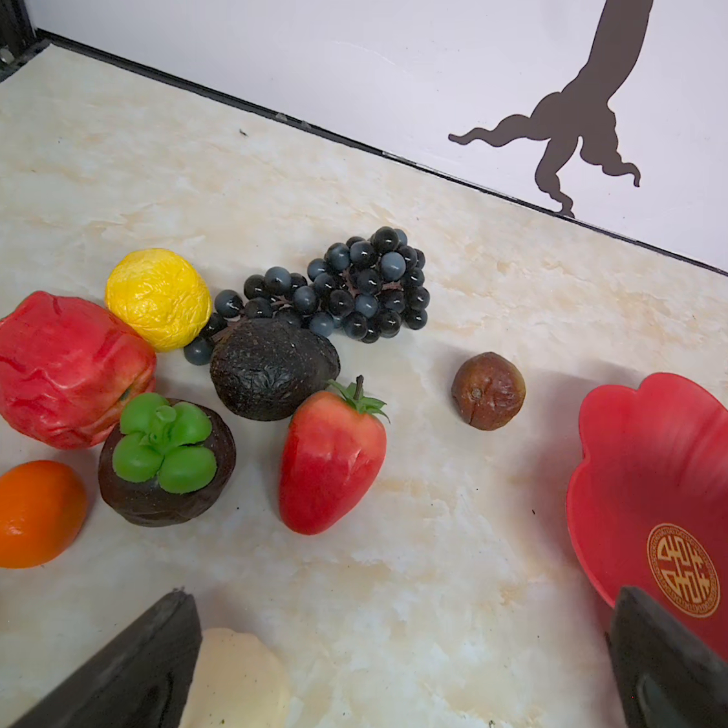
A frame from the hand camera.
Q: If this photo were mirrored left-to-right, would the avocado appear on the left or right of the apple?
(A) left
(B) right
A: A
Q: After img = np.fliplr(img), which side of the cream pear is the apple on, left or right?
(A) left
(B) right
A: B
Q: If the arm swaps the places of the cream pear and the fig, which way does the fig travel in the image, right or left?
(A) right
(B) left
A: B
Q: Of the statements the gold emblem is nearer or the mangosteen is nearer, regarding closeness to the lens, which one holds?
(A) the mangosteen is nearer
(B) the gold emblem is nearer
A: A
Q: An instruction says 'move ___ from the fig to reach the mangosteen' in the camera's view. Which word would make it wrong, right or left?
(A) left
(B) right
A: B
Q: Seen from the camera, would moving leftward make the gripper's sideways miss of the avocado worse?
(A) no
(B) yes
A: A
